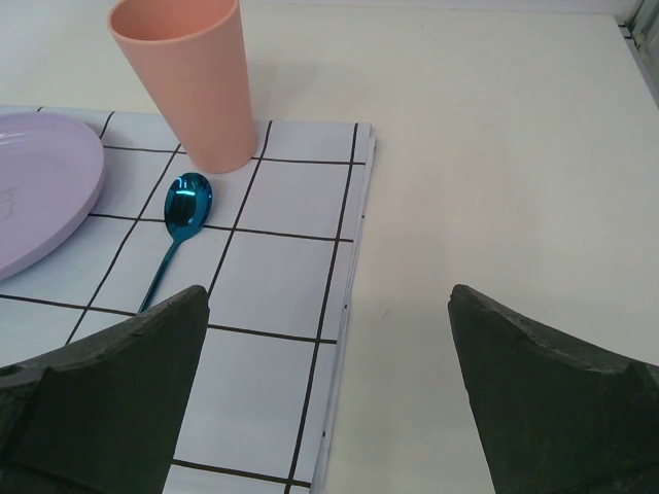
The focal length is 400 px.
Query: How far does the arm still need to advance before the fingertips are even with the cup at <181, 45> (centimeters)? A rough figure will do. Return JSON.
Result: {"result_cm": 17}
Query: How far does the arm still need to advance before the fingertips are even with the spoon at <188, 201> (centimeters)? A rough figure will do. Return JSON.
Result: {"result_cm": 14}
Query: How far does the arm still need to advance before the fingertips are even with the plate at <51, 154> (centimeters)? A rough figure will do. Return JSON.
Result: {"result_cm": 22}
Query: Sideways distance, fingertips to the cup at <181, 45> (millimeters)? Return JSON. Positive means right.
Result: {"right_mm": -91}
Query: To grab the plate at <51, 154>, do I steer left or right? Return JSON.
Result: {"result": "left"}
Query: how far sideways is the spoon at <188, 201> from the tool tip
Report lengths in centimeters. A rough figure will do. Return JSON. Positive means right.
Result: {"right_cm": -11}
